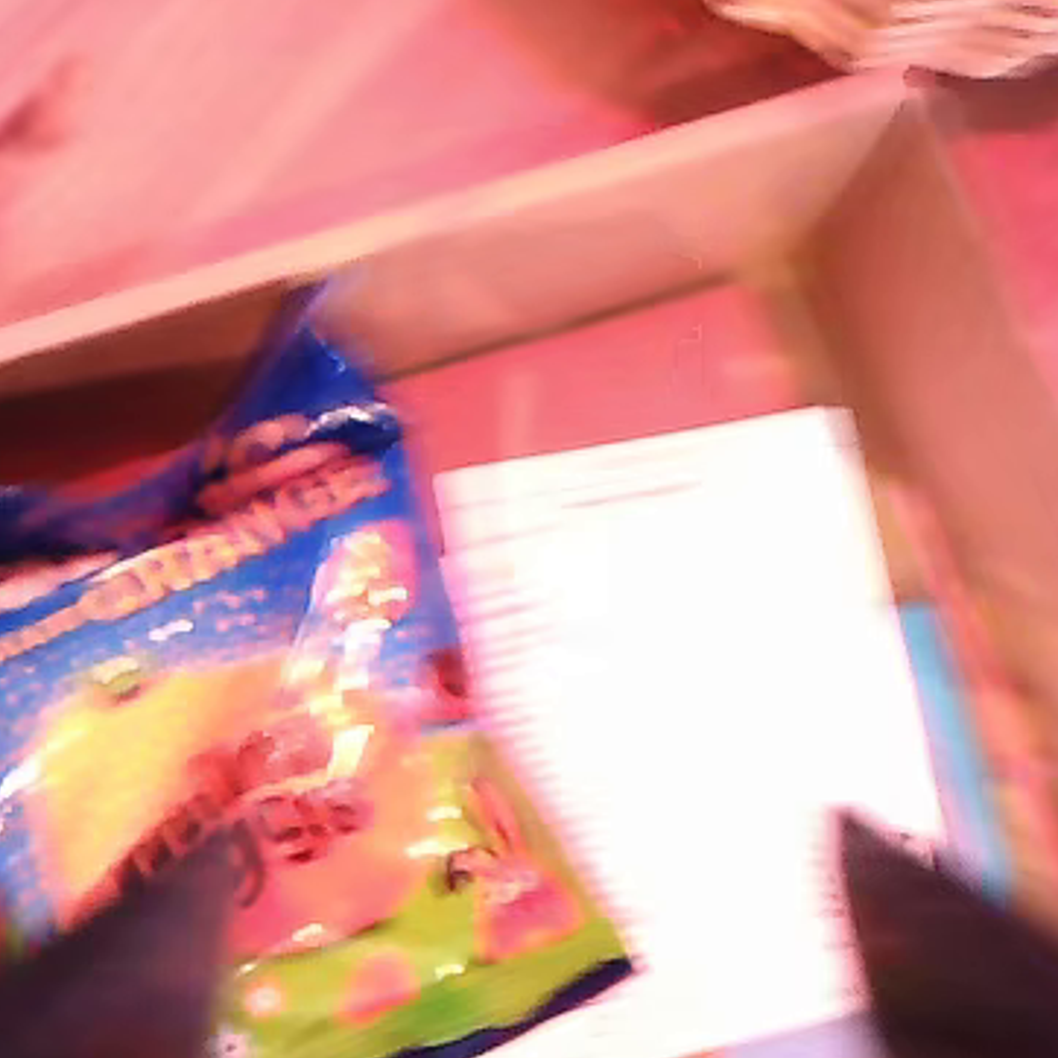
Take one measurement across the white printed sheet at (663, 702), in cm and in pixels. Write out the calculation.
True span ≈ 11.4 cm
Edge pixels: (620, 444), (722, 1046)
Span in pixels = √((722 - 620)² + (1046 - 444)²) = 611 px
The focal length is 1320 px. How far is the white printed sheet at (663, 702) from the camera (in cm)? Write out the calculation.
Depth = focal length × true span / span in pixels = 1320 × 11.4 / 611 = 24.6 cm
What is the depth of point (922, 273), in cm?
23.8
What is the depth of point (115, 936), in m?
0.103
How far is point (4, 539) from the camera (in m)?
0.207
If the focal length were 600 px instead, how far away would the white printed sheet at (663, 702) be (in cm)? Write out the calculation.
Depth = focal length × true span / span in pixels = 600 × 11.4 / 611 = 11.2 cm
